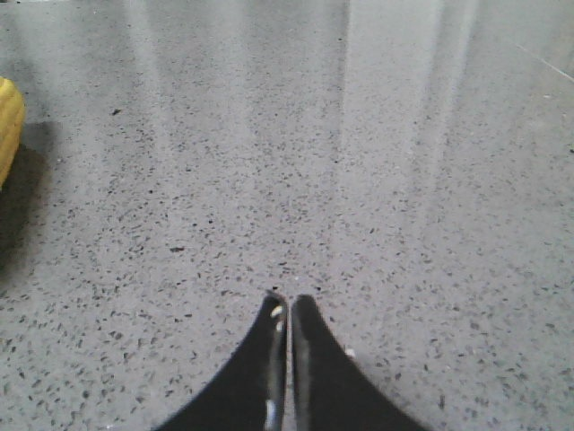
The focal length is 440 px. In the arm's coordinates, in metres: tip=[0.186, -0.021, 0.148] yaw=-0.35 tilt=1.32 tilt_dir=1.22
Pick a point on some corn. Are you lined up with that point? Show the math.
Corn: pixel (13, 109)
Where the gripper would land if lowered straight down: (294, 399)
Gap right in the image: about -0.146 m
Gap up in the image: about 0.149 m
Image right, in the arm's axes = (cos(yaw), sin(yaw)) = (cos(-0.35), sin(-0.35)) = (0.939, -0.343)
Image up, in the arm's axes = (-sin(yaw), cos(yaw)) = (0.343, 0.939)
Move = gap right * image right + gap up * image up = -0.146 * (0.939, -0.343) + 0.149 * (0.343, 0.939) = (-0.086, 0.190) m
New position = tip + move = (0.186, -0.021) + (-0.086, 0.190) = (0.100, 0.169) m
Length of the move = sqrt((-0.086)^2 + 0.190^2) = 0.209 m
Lined up (within 0.02 m)? 0.209 >= 0.02, so no
